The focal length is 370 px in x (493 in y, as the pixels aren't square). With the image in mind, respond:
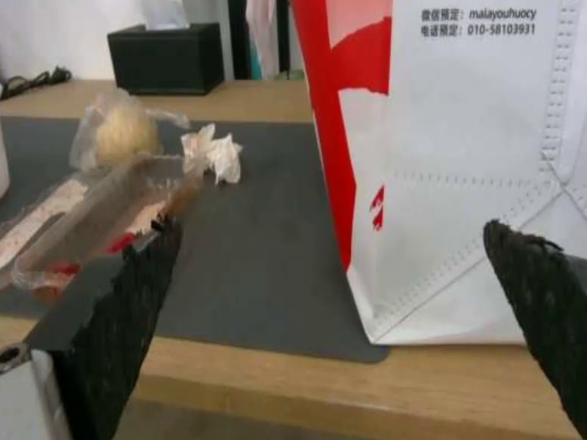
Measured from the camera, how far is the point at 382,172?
23.0cm

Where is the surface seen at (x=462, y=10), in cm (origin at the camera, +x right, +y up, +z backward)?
(9.1, 8.5, -19.4)

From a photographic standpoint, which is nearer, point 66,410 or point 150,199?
point 66,410

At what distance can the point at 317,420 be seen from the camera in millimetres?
248

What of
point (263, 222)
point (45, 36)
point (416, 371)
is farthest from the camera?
point (45, 36)

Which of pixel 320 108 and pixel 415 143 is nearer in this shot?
pixel 415 143

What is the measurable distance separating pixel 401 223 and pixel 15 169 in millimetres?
567

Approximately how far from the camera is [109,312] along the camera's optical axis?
0.08 m

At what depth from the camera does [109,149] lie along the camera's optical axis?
49.3 centimetres

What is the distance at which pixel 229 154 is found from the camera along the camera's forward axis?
0.46 metres

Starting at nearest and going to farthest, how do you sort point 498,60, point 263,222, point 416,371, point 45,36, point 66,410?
point 66,410
point 498,60
point 416,371
point 263,222
point 45,36

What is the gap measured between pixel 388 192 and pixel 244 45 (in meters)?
0.83

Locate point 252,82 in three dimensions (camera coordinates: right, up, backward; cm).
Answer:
(-9.2, 23.4, -83.9)

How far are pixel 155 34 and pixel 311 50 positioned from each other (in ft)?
2.00

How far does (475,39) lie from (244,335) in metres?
0.21

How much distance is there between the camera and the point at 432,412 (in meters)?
0.23

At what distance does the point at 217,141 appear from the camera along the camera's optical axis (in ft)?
1.59

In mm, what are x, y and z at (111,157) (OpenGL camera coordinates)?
(-242, 63, -494)

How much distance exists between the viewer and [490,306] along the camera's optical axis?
0.24 metres

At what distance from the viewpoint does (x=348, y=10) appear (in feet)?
0.72

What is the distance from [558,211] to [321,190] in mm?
263

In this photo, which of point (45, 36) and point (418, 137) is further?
point (45, 36)

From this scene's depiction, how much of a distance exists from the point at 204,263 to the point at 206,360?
0.10 meters
